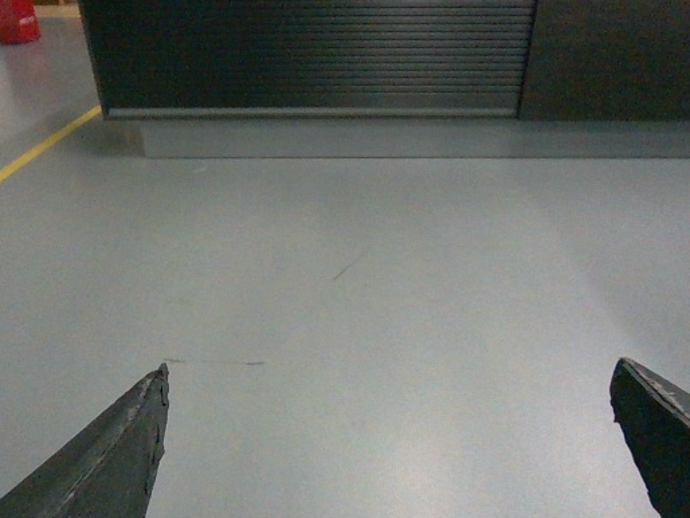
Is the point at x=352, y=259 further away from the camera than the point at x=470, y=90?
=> no
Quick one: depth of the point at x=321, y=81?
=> 1.62 metres
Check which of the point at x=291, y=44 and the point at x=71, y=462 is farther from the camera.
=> the point at x=291, y=44
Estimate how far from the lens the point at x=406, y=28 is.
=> 1.55 metres
